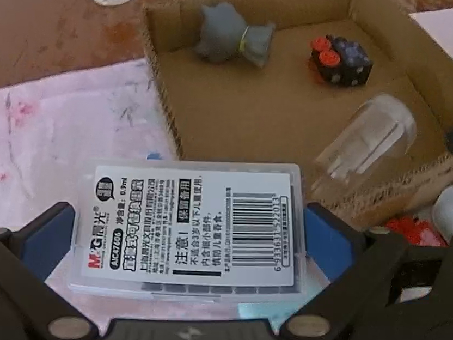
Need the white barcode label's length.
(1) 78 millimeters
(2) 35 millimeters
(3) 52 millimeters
(1)
